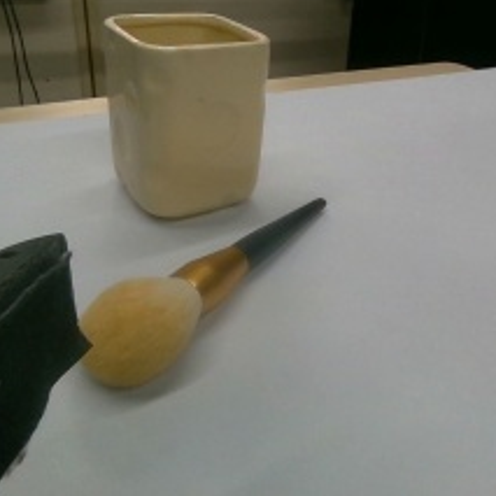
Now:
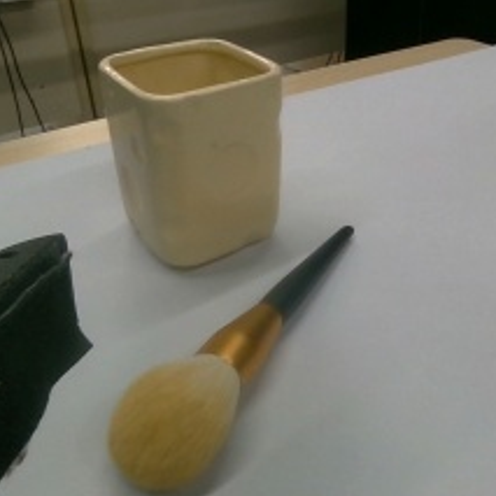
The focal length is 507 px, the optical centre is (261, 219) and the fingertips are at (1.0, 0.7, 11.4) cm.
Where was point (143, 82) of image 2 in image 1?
[142, 38]
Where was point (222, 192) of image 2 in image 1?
[205, 147]
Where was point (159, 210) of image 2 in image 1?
[145, 158]
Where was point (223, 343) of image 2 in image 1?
[191, 271]
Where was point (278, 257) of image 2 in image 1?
[252, 219]
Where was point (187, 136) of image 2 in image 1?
[177, 86]
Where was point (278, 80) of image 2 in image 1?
[265, 50]
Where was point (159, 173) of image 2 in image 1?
[148, 120]
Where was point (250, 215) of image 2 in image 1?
[229, 175]
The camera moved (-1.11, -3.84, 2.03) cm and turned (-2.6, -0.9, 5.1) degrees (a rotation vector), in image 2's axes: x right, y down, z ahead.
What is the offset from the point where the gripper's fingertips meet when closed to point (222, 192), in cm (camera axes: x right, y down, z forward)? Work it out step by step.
In image 1: (205, 147)
Lens distortion: small
Without the rotation = (205, 147) rotated by (2.6, 0.9, -5.1) degrees = (205, 128)
Parallax in y = 128 - 192 = -64 px
Pixels from centre = 128 - 219 = -91 px
Depth = (focal length * move down - pixels from centre * move ahead) / parallax = (507 * (-3.84) - (-91) * 2.03) / (-64) = (-1946.88 - (-184.73)) / (-64) = -1762.15 / (-64) = 27.5 cm
Right of the camera = (x - centre x) * depth / focal length = (222 - 261) * 27.5 / 507 = -2.1 cm
Down from the camera = (y - centre y) * depth / focal length = (192 - 219) * 27.5 / 507 = -1.5 cm
From the fingertips = (right, down, depth) - fingertips = (-2.1, -1.5, 27.5) - (1.0, 0.7, 11.4) = (-3.1, -2.2, 16.1) cm
Would closing now pinch that exact spot? no
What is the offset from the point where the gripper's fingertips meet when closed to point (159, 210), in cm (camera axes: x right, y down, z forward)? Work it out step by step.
In image 1: (145, 158)
Lens distortion: small
Without the rotation = (145, 158) rotated by (2.6, 0.9, -5.1) degrees = (147, 145)
Parallax in y = 145 - 210 = -65 px
Pixels from centre = 145 - 219 = -74 px
Depth = (focal length * move down - pixels from centre * move ahead) / parallax = (507 * (-3.84) - (-74) * 2.03) / (-65) = (-1946.88 - (-150.22)) / (-65) = -1796.66 / (-65) = 27.6 cm
Right of the camera = (x - centre x) * depth / focal length = (159 - 261) * 27.6 / 507 = -5.6 cm
Down from the camera = (y - centre y) * depth / focal length = (210 - 219) * 27.6 / 507 = -0.5 cm
From the fingertips = (right, down, depth) - fingertips = (-5.6, -0.5, 27.6) - (1.0, 0.7, 11.4) = (-6.6, -1.2, 16.2) cm
Would closing now pinch that exact spot? no
